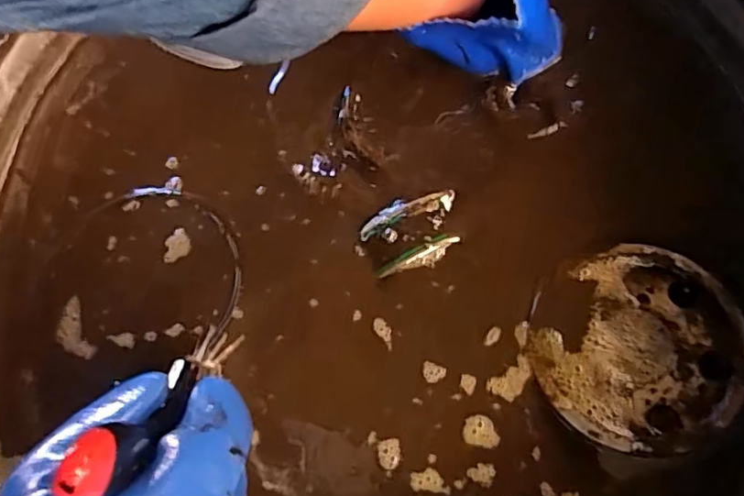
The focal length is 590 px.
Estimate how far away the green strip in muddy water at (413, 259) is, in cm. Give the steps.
Opposite edges: (379, 279), (459, 237)
Real size ≈ 5.9 cm
Size in pixels = √((459 - 379)² + (279 - 237)²) = 90 px
Distance = focal length × real size / size in pixels = 590 × 5.9 / 90 = 38.7 cm
